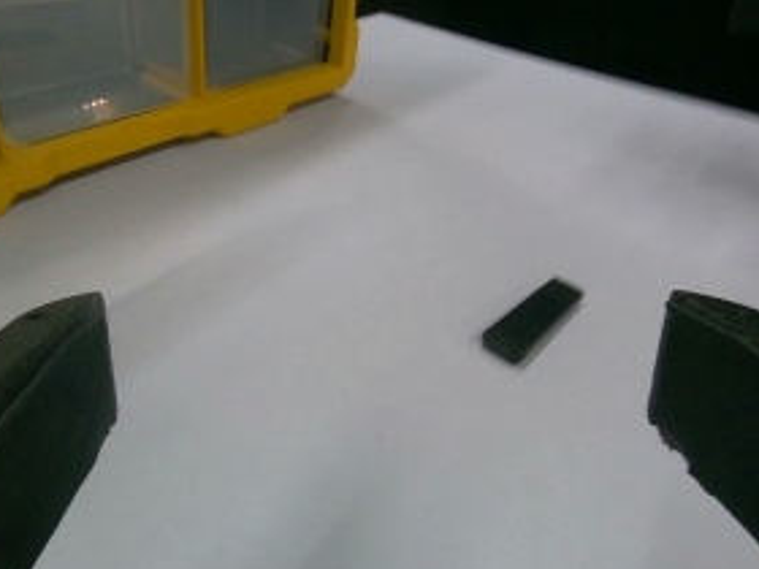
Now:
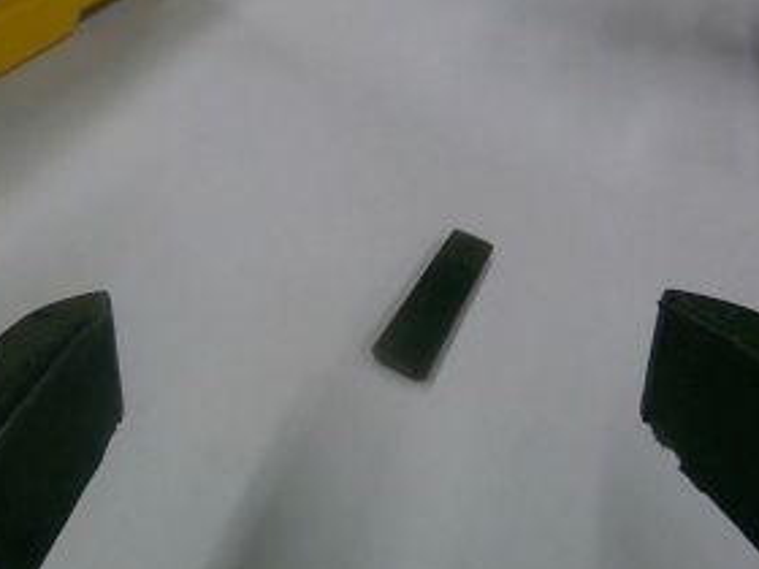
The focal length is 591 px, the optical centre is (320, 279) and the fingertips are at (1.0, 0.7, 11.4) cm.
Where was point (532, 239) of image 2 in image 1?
[618, 297]
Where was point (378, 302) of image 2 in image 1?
[489, 312]
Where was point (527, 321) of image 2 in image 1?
[606, 348]
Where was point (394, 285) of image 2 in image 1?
[502, 305]
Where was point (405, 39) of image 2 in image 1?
[532, 157]
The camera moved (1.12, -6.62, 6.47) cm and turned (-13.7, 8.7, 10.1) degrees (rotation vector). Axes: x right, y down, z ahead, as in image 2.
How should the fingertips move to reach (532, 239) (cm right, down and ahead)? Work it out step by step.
Same point in image 1: (618, 297)
Lens distortion: small
Without the rotation = (618, 297) rotated by (13.7, -8.7, -10.1) degrees = (506, 114)
Disparity in y = 114 − 239 = -125 px
Pixels from centre = 114 − 279 = -165 px
Depth = (focal length × move down − pixels from centre × move ahead) / disparity = (591 × (-6.62) − (-165) × 6.47) / (-125) = (-3912.42 − (-1067.55)) / (-125) = -2844.87 / (-125) = 22.8 cm
Right of the camera = (x − centre x) × depth / focal length = (532 − 320) × 22.8 / 591 = 8.2 cm
Down from the camera = (y − centre y) × depth / focal length = (239 − 279) × 22.8 / 591 = -1.5 cm
Offset = (right, down, depth) − fingertips = (8.2, -1.5, 22.8) − (1.0, 0.7, 11.4) = (7.2, -2.2, 11.4) cm
If I closed now, would that point be between the fingertips? no
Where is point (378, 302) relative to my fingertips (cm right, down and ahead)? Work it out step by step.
Same point in image 1: (489, 312)
Lens distortion: small
Without the rotation = (489, 312) rotated by (13.7, -8.7, -10.1) degrees = (388, 149)
Disparity in y = 149 − 302 = -153 px
Pixels from centre = 149 − 279 = -130 px
Depth = (focal length × move down − pixels from centre × move ahead) / disparity = (591 × (-6.62) − (-130) × 6.47) / (-153) = (-3912.42 − (-841.1)) / (-153) = -3071.32 / (-153) = 20.1 cm
Right of the camera = (x − centre x) × depth / focal length = (378 − 320) × 20.1 / 591 = 2.0 cm
Down from the camera = (y − centre y) × depth / focal length = (302 − 279) × 20.1 / 591 = 0.8 cm
Offset = (right, down, depth) − fingertips = (2.0, 0.8, 20.1) − (1.0, 0.7, 11.4) = (1.0, 0.1, 8.7) cm
If I closed now, would that point be between the fingertips? no
